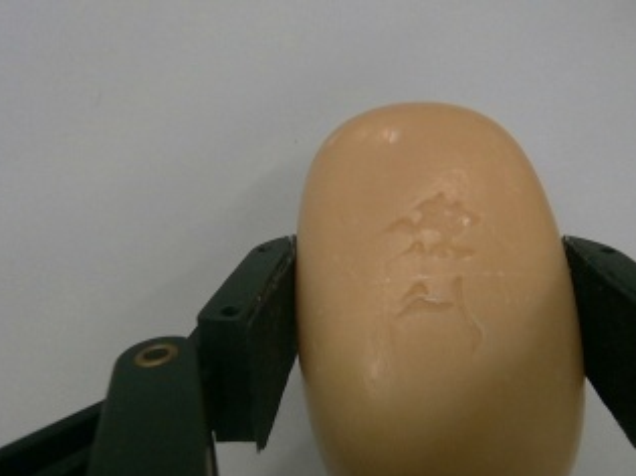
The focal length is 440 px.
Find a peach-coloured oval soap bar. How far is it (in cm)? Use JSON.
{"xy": [441, 360], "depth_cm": 7.1}
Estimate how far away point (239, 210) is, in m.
0.152
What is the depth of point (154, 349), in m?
0.067
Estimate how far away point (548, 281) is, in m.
0.080
